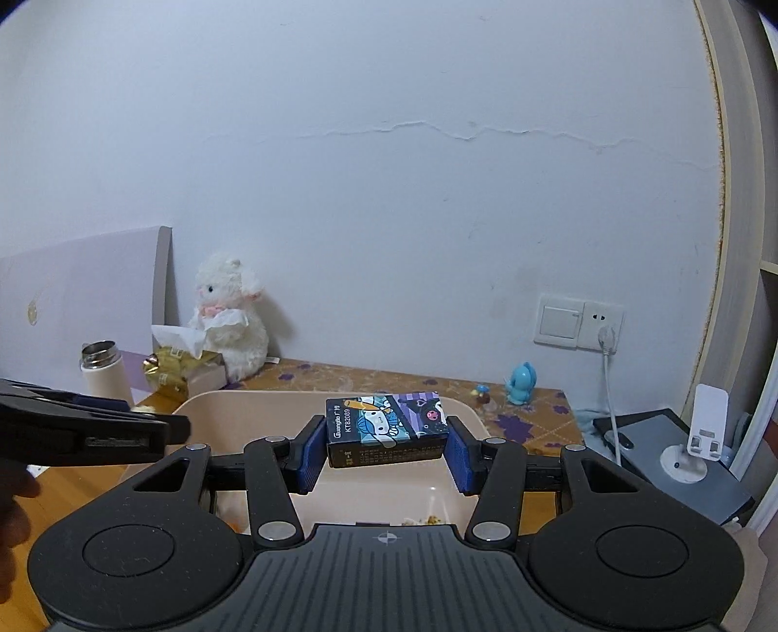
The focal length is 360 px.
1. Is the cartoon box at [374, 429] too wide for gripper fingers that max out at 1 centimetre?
yes
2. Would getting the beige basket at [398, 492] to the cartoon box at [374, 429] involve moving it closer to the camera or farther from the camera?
closer
